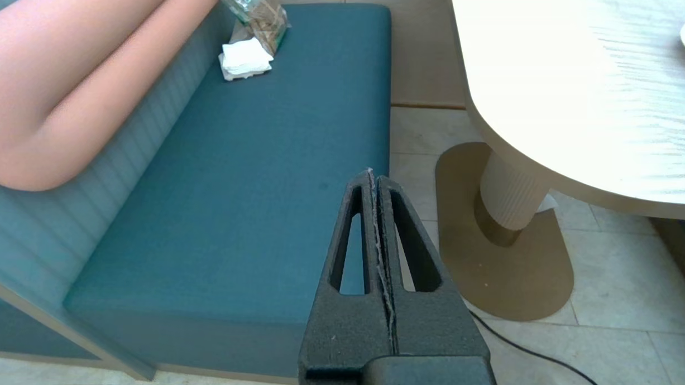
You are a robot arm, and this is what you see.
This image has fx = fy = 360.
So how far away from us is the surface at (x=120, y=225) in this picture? 69.3 cm or so.
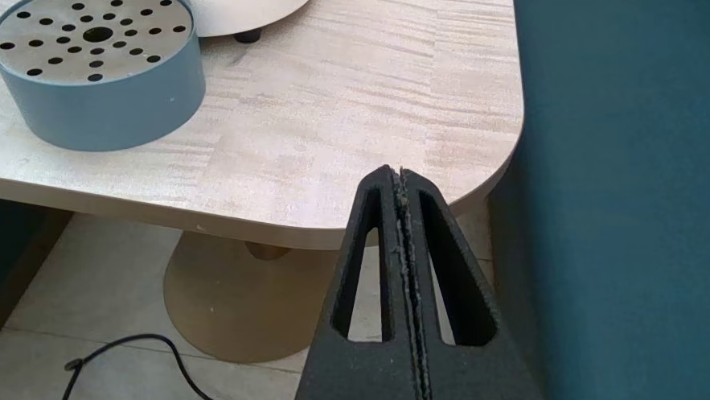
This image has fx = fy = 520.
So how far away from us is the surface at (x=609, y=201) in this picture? 75.1 cm or so.
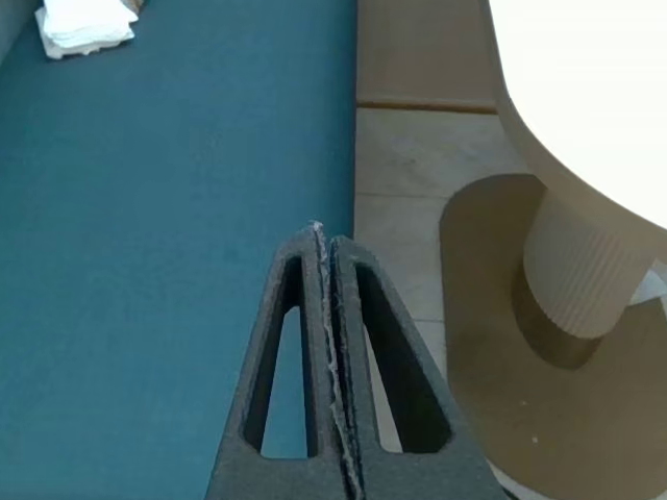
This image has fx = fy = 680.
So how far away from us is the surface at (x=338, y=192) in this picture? 82.4 cm or so.
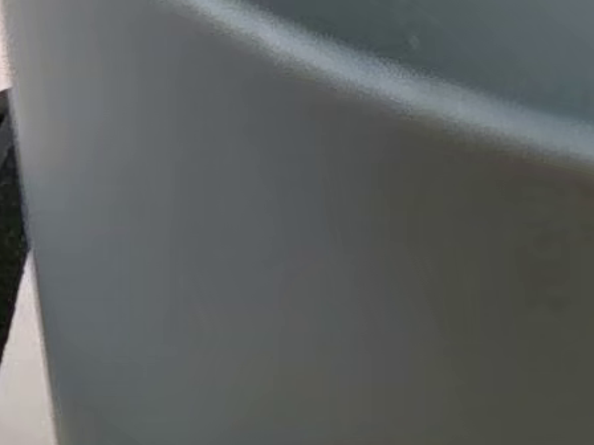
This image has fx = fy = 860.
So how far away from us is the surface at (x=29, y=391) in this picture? 16.6 cm or so.
